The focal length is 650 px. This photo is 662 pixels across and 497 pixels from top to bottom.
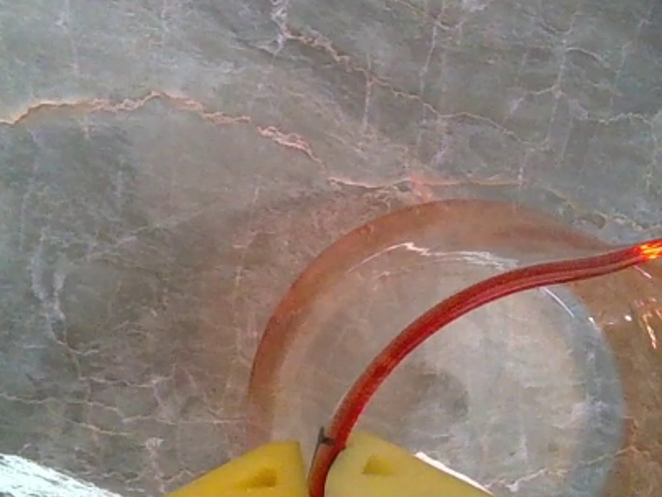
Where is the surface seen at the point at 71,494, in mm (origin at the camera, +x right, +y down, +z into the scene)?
(-64, 61, 160)

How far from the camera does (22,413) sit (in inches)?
6.04

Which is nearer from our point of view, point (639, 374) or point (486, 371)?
point (486, 371)

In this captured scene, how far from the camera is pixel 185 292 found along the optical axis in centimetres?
16.5

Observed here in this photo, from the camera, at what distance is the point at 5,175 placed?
14.6 cm

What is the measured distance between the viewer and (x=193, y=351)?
167 millimetres

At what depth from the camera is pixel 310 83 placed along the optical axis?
17.0 centimetres

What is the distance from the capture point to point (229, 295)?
0.554 ft

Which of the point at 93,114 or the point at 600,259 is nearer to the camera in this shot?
the point at 93,114

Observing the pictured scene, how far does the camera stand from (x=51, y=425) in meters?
0.156

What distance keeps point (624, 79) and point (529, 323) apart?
8.5 cm

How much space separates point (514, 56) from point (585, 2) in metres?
0.032

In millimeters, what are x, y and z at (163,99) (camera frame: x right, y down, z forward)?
(-41, -37, 157)

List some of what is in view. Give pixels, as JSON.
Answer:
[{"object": "orange dripper", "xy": [489, 297]}]

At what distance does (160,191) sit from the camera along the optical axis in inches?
6.28

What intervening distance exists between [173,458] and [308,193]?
7.8 centimetres

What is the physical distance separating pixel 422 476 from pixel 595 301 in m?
0.158
